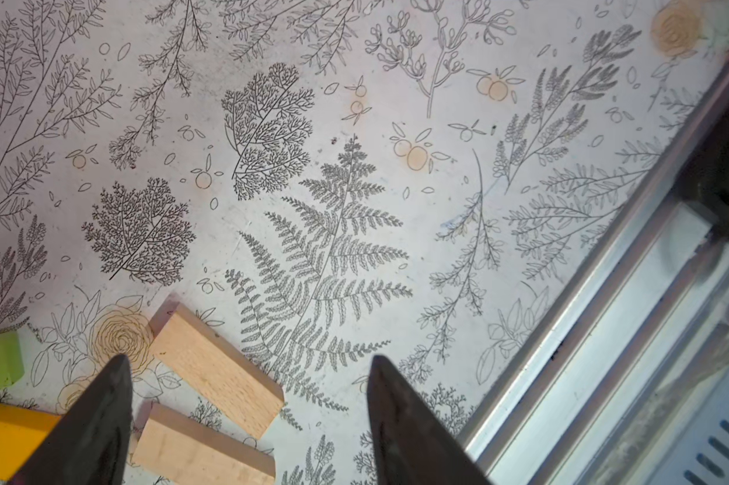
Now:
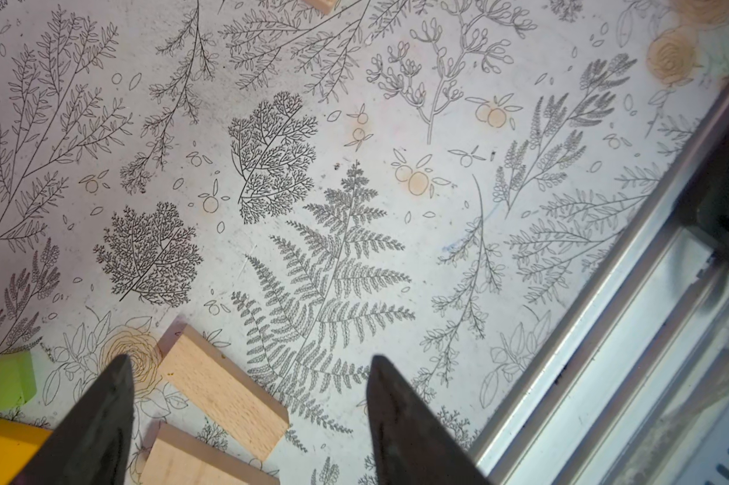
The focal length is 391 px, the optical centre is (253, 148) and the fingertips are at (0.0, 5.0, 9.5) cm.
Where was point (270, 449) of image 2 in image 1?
[265, 427]
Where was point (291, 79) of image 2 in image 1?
[287, 50]
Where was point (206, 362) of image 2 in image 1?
[200, 341]
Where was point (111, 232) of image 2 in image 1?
[100, 209]
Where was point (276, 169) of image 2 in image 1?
[272, 144]
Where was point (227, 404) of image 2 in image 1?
[221, 383]
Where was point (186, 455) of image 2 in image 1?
[180, 434]
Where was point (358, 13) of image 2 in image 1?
out of view
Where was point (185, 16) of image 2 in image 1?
out of view
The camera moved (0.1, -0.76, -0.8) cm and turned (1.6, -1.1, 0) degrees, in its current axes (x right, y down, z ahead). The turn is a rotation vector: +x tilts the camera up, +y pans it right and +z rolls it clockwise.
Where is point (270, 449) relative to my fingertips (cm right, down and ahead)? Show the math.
In image 1: (265, 427)
Lens distortion: small
Without the rotation = (265, 427) rotated by (-1.6, 1.1, 0) degrees = (273, 444)
Parallax in y = 444 - 449 = -5 px, too small to triangulate
Depth ≈ 21.2 cm
Right of the camera ≈ 1.0 cm
Down from the camera ≈ 15.3 cm
From the fingertips = (right, down, depth) - fingertips = (1.0, 15.3, 21.2) - (0.0, 5.0, 9.5) = (1.0, 10.3, 11.7) cm
Between the fingers? no
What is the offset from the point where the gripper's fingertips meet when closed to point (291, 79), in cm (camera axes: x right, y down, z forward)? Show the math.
In image 1: (287, 50)
Lens distortion: small, but non-square pixels can throw off triangulation
Depth ≈ 23.0 cm
Right of the camera ≈ 2.2 cm
Down from the camera ≈ -3.8 cm
From the fingertips = (right, down, depth) - fingertips = (2.2, -3.8, 23.0) - (0.0, 5.0, 9.5) = (2.2, -8.8, 13.5) cm
Between the fingers? no
